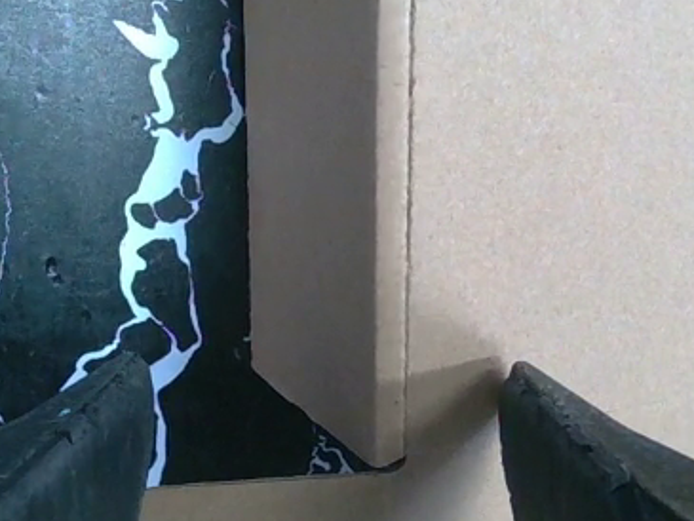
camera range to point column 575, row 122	15 centimetres
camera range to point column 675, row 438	17 centimetres
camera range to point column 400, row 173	13 centimetres
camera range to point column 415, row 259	14 centimetres
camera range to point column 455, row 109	14 centimetres
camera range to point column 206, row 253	18 centimetres
